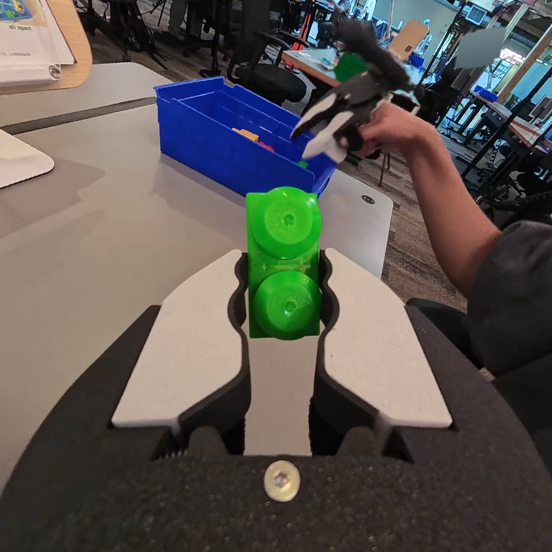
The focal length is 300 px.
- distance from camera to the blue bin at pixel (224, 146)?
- 47.0 cm
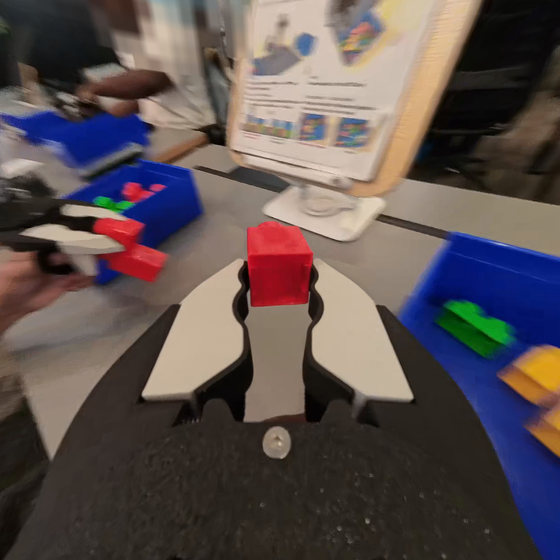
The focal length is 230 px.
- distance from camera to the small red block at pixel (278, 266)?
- 11.4 cm
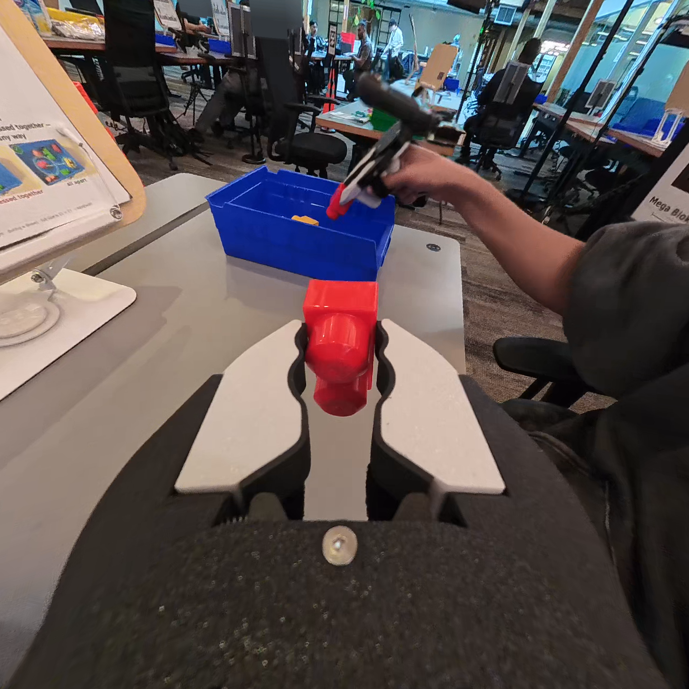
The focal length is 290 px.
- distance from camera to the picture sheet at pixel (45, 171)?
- 28.6 cm
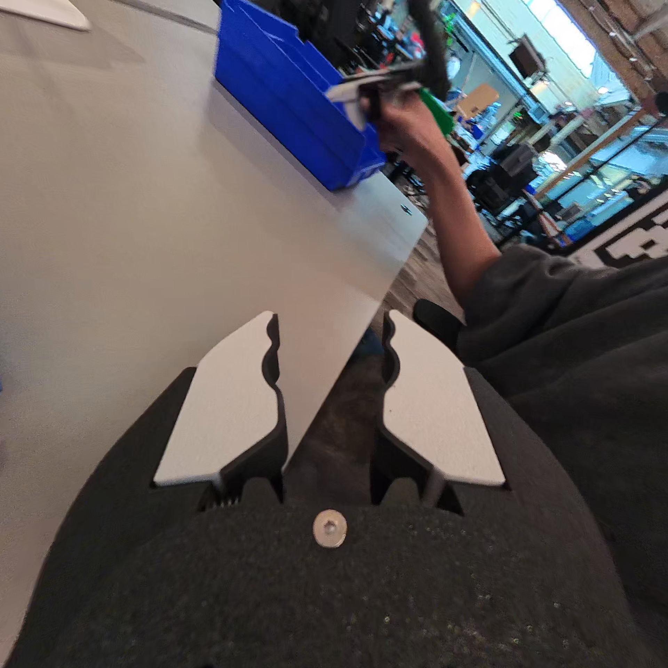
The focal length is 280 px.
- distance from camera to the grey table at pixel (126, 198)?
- 24.7 cm
